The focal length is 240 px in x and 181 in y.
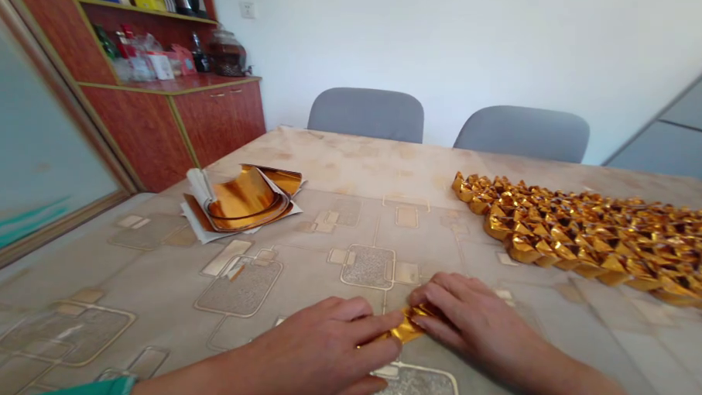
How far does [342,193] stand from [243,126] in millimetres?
1453

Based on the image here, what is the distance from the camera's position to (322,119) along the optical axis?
839mm

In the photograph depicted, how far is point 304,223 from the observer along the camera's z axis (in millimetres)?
387

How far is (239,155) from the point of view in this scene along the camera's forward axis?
57.2 centimetres

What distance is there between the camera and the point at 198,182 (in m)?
0.366

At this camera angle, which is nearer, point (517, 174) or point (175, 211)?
point (175, 211)

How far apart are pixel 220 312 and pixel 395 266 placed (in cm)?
20.5

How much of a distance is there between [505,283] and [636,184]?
650mm

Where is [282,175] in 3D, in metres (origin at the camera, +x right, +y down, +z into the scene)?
(-0.133, -0.058, 0.472)

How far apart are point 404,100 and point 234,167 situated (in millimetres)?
638

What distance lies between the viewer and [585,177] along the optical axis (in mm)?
634

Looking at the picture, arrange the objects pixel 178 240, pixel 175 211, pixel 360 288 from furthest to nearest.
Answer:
pixel 175 211 > pixel 178 240 > pixel 360 288

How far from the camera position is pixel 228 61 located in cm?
138.6

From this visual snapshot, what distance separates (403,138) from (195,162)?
1035 millimetres

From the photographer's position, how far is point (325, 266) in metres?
0.322

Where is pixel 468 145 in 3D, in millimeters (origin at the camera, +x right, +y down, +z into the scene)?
(396, -233, 793)

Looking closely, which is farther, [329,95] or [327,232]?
[329,95]

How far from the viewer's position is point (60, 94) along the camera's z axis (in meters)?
1.020

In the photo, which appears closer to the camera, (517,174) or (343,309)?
(343,309)

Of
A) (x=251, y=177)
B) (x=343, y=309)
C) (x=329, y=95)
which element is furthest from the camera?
(x=329, y=95)

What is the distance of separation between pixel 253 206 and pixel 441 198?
13.71 inches

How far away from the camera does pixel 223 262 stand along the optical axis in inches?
12.48

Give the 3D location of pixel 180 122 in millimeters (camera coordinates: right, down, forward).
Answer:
(-769, -449, 1097)
